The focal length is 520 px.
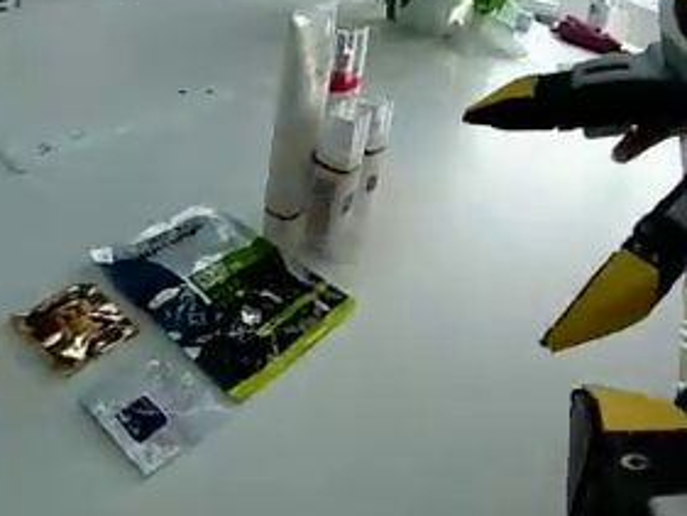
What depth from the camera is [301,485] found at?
261 mm

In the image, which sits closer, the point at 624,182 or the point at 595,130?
the point at 595,130

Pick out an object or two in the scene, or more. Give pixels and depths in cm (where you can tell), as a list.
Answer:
- gold packet (69,326): 30.0 cm
- green-and-black sachet (223,297): 34.8 cm
- small clear packet (150,414)

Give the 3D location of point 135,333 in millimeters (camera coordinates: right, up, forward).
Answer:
(-131, -52, 311)

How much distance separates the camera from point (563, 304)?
0.413m

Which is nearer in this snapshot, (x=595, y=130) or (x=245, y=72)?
(x=595, y=130)

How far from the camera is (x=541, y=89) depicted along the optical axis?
0.252 m

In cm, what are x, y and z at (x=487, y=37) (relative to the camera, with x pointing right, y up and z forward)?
(32.5, 45.6, 101.1)

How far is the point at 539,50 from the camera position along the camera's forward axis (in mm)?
1133

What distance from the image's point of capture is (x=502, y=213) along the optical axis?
504 millimetres

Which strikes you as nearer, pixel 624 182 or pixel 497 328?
pixel 497 328

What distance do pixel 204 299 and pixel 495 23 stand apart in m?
0.951

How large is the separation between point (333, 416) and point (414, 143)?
381mm

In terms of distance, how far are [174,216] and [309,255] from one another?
0.382 feet

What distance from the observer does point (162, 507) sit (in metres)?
0.232

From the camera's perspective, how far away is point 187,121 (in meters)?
0.538

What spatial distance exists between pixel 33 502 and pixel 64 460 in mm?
31

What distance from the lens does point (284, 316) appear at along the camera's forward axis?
13.67 inches
